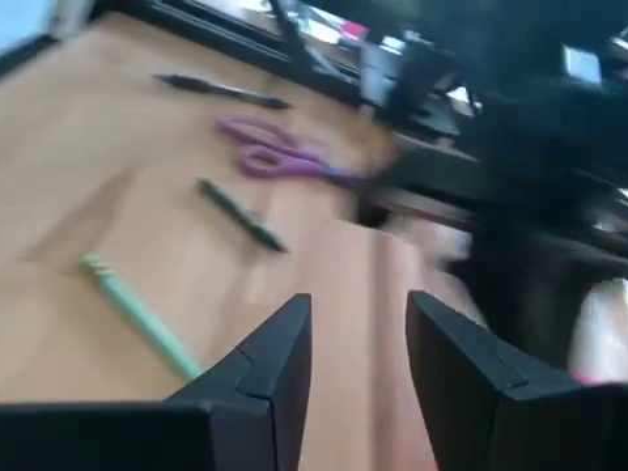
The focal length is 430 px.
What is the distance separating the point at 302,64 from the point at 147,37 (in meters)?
0.174

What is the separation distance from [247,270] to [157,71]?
0.255 meters

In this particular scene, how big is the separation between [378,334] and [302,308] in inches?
8.13

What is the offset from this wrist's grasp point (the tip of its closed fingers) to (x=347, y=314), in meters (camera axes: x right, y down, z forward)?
(0.012, 0.035, 0.182)

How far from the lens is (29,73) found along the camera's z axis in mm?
345

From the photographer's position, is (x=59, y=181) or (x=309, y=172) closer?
(x=59, y=181)

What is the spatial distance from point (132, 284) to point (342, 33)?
1.741 ft

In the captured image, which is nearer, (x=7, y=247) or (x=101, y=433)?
(x=101, y=433)

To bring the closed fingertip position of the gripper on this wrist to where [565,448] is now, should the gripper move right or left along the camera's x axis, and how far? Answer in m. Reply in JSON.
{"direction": "right", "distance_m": 0.017}

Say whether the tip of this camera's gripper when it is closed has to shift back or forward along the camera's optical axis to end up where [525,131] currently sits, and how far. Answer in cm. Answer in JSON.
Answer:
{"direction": "forward", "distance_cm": 8.1}

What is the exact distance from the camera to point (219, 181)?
339 mm

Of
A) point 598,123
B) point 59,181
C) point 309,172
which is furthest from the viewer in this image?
point 309,172

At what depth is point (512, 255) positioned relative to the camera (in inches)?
7.08

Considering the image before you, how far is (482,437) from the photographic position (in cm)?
6.5

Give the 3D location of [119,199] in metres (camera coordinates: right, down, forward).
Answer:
(-0.132, -0.024, 0.288)

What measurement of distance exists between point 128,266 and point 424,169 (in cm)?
18.5

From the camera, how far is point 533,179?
0.182 meters

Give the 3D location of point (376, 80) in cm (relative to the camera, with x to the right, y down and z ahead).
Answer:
(7.8, -19.4, 53.3)

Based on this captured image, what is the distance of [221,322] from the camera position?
25.1 centimetres

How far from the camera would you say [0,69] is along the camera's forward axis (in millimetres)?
336

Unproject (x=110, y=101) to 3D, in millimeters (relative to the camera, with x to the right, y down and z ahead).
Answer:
(-172, -113, 359)

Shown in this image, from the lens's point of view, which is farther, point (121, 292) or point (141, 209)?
point (141, 209)

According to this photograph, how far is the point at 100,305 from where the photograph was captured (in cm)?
23.1

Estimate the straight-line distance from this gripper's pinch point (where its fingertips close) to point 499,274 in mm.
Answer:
105

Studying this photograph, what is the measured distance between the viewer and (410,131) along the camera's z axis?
1.692 feet

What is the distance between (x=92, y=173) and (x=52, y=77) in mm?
122

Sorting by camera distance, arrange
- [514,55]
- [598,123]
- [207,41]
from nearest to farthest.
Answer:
[598,123]
[514,55]
[207,41]
